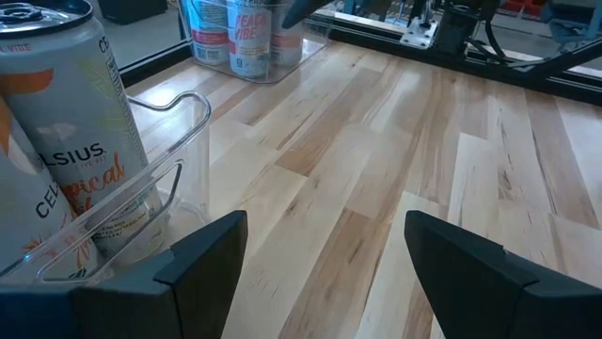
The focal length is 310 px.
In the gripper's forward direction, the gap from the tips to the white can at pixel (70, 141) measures 1.6 in.
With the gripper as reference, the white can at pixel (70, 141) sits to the left.
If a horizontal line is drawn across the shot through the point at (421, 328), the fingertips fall above it.
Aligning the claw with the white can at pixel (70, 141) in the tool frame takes 4.7 in left and 0.8 in up.
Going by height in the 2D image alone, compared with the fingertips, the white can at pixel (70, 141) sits higher.
